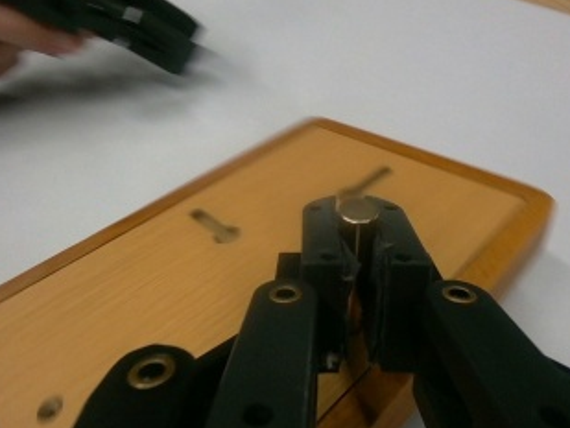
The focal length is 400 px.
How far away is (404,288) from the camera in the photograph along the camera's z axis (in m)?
0.075

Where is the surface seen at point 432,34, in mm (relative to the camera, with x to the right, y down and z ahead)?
(112, -137, 297)

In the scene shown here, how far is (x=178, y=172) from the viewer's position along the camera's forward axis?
21.8cm

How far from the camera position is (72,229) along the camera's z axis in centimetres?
19.7

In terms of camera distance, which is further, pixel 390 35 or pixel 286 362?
pixel 390 35

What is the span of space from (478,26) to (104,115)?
27.8 centimetres

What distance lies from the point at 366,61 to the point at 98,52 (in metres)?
0.210

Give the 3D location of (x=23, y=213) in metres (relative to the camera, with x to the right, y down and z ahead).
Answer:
(-0.131, 0.000, 0.208)

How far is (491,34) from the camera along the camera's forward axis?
0.289 m

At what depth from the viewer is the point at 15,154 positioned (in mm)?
242

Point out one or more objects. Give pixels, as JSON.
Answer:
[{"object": "wooden board", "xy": [148, 290]}, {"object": "small metal pin", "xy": [356, 213]}]

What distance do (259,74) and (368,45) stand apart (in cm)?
8.6

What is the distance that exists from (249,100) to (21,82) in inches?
6.93

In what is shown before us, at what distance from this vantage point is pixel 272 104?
0.253m

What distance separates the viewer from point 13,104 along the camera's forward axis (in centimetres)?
28.1

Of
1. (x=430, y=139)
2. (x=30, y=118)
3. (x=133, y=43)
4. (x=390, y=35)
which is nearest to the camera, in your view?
(x=430, y=139)

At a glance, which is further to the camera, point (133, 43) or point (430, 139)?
point (133, 43)

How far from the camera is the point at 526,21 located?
0.977 ft
